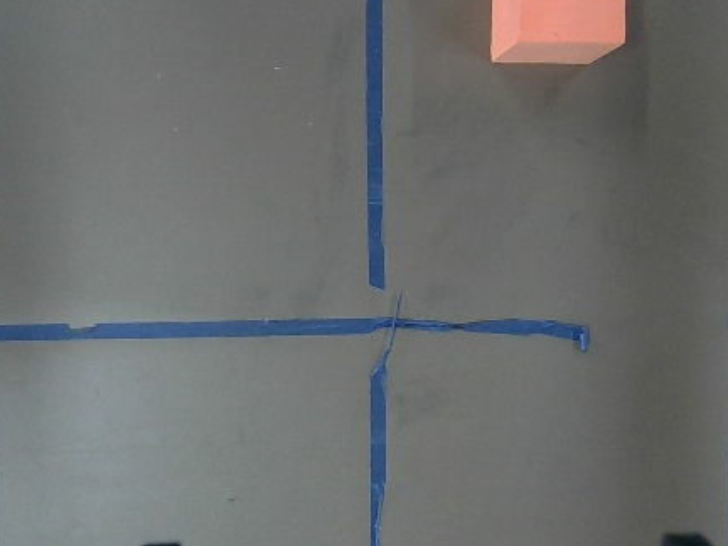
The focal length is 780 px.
1. Depth to the point at (305, 378), please. In metres, please. Leave out the unit.
0.490
2. dist the point at (0, 56) to the point at (450, 159) (metres)? Leave out the unit.
0.278
3. How far is the point at (0, 56) from me, looking through this camera (metres)? Leave out the unit.
0.465
4. What's the distance to the point at (295, 292) from the camera position (metres)? Leave out the unit.
0.487
5. From where this photo was taken, how far away is the point at (450, 159) (metres)? Leave out the unit.
0.488
